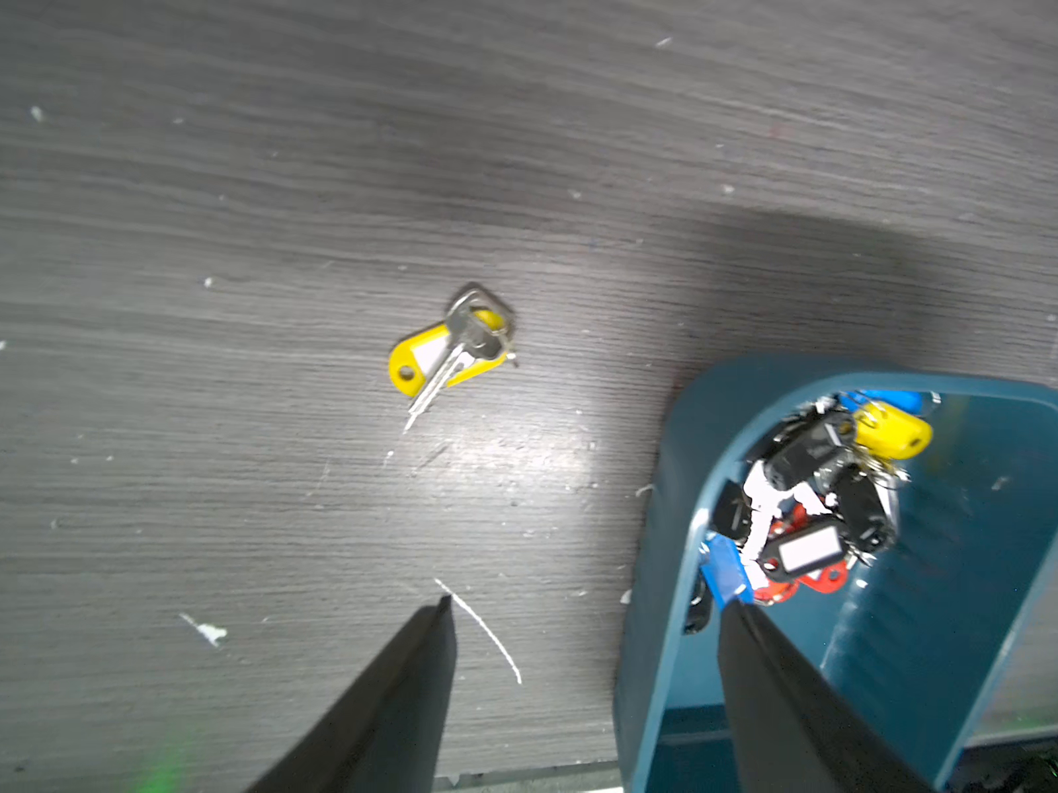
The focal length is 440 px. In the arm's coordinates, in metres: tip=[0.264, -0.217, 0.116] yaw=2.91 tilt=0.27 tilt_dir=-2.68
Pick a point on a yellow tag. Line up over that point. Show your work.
Yellow tag: pixel (415, 356)
Going straight down, the gripper lands at: (526, 435)
Gap right in the image ≈ -0.041 m
Gap up in the image ≈ 0.035 m
Image right, in the arm's axes = (cos(yaw), sin(yaw)) = (cos(2.91), sin(2.91)) = (-0.973, 0.230)
Image up, in the arm's axes = (-sin(yaw), cos(yaw)) = (-0.230, -0.973)
Move = gap right × image right + gap up × image up = -0.041 × (-0.973, 0.230) + 0.035 × (-0.230, -0.973) = (0.032, -0.043) m
Target = tip + move = (0.264, -0.217) + (0.032, -0.043) = (0.296, -0.260) m
Length of the move = √(0.032² + (-0.043)²) = 0.054 m
Already lined up (within 0.02 m)? 0.054 ≥ 0.02, so no
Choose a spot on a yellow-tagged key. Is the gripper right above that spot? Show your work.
Yellow-tagged key: pixel (895, 436)
Going straight down, the gripper lands at: (526, 435)
Gap right in the image ≈ 0.176 m
Gap up in the image ≈ -0.010 m
Image right, in the arm's axes = (cos(yaw), sin(yaw)) = (cos(2.91), sin(2.91)) = (-0.973, 0.230)
Image up, in the arm's axes = (-sin(yaw), cos(yaw)) = (-0.230, -0.973)
Move = gap right × image right + gap up × image up = 0.176 × (-0.973, 0.230) + (-0.010) × (-0.230, -0.973) = (-0.169, 0.050) m
Target = tip + move = (0.264, -0.217) + (-0.169, 0.050) = (0.095, -0.167) m
Length of the move = √((-0.169)² + 0.050²) = 0.176 m
Lined up (within 0.02 m)? 0.176 ≥ 0.02, so no
